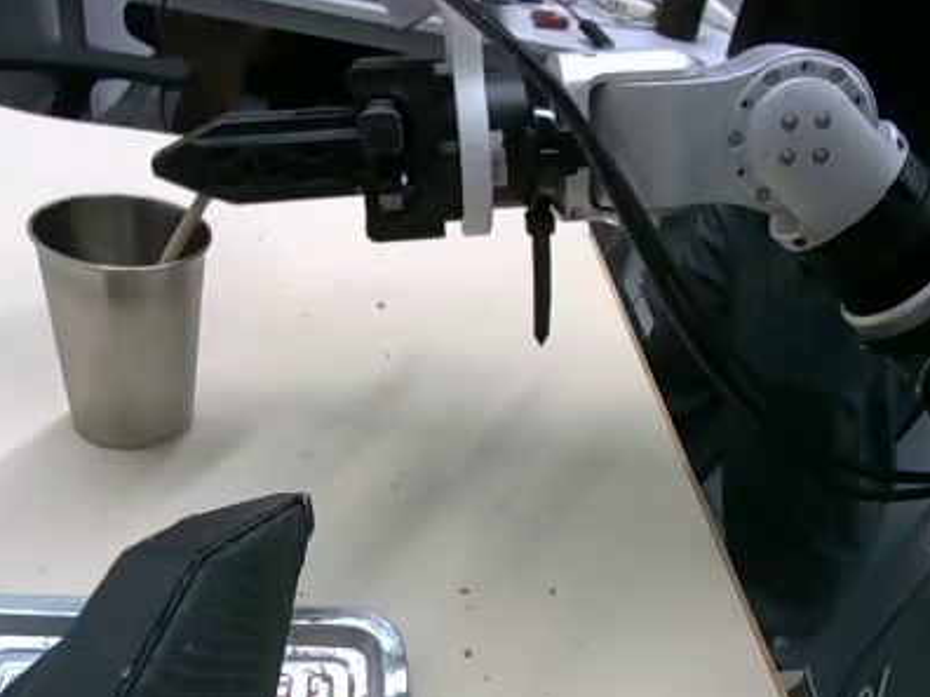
Which side of centre, right or left, is the only one the cup is present in? -> left
Taking x to grow rightward, would the offset dx = x_object - x_centre for the cup be positive or negative? -> negative
